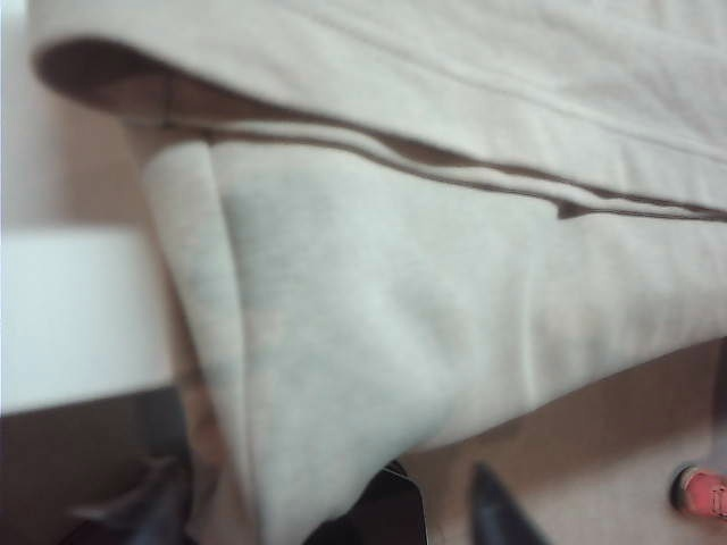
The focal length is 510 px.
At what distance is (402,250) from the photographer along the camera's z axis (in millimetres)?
111

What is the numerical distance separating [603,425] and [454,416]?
117.9cm

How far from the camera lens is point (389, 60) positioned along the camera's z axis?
112 millimetres

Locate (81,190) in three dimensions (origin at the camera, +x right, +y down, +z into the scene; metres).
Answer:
(-0.059, -0.017, 0.105)

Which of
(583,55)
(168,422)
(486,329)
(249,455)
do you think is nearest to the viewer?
(249,455)

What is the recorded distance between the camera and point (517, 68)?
14.2cm

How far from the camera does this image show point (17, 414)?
9.5 cm

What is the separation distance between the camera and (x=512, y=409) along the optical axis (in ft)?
0.471

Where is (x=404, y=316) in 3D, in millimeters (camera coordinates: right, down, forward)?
(7, 9, 108)

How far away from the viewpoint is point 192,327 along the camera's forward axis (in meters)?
0.092

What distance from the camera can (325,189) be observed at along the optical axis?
0.330 ft

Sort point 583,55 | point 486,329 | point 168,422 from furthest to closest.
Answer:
point 583,55
point 486,329
point 168,422

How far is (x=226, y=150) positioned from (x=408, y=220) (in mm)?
41

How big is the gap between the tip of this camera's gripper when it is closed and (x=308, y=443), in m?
0.011

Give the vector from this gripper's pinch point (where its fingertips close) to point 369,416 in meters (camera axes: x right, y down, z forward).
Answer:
(0.009, -0.011, 0.002)

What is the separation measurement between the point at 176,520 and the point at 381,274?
62mm

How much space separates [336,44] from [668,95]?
0.452 ft

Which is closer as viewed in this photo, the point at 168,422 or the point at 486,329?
the point at 168,422

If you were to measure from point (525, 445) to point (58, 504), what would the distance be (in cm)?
106.6

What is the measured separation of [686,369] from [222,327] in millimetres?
1478

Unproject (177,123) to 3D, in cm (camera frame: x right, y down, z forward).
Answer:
(-3.4, -2.6, 9.0)

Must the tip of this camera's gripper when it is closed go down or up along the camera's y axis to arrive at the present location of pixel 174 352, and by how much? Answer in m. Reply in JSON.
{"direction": "up", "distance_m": 0.021}

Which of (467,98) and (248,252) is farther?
(467,98)

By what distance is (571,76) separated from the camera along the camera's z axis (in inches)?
6.07

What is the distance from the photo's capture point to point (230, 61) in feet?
0.283

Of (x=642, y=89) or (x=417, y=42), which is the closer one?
(x=417, y=42)

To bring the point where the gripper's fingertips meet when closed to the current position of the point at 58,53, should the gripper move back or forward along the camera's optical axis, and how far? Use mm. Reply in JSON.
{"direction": "back", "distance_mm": 20}
